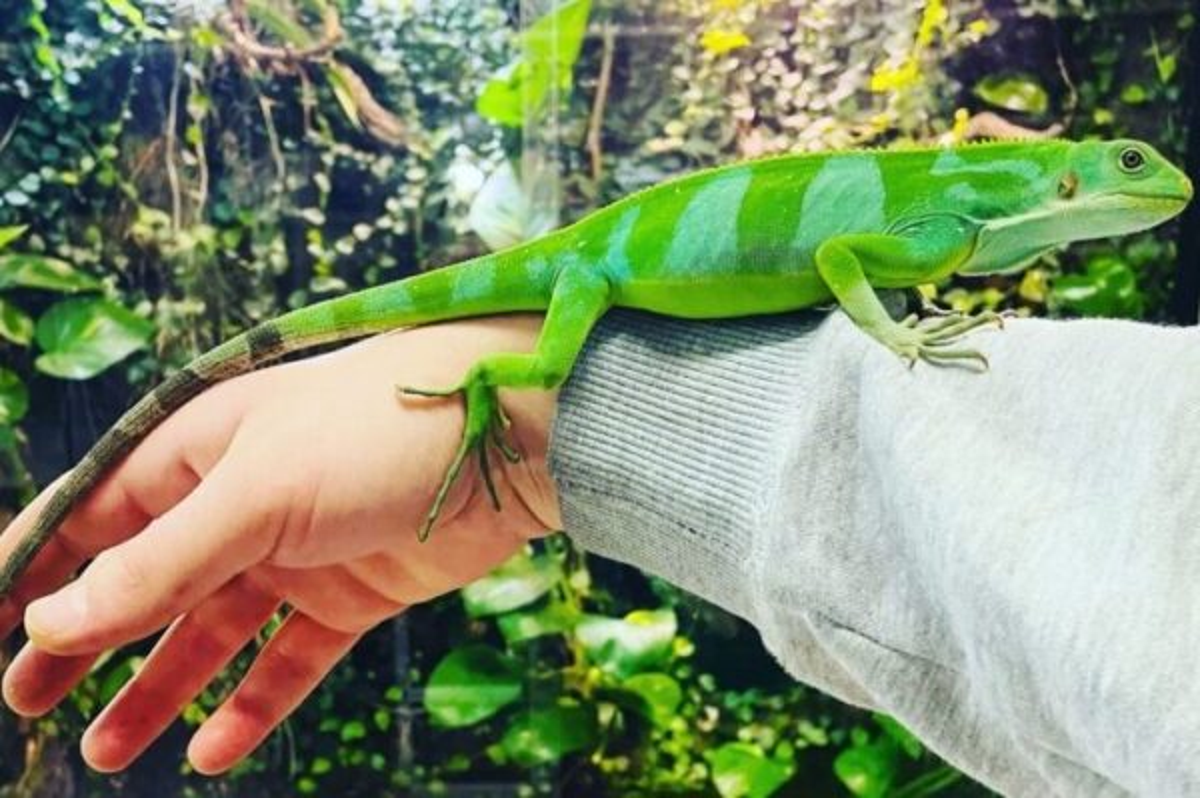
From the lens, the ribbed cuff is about 54.6 centimeters away.
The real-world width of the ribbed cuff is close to 7.0 centimeters.
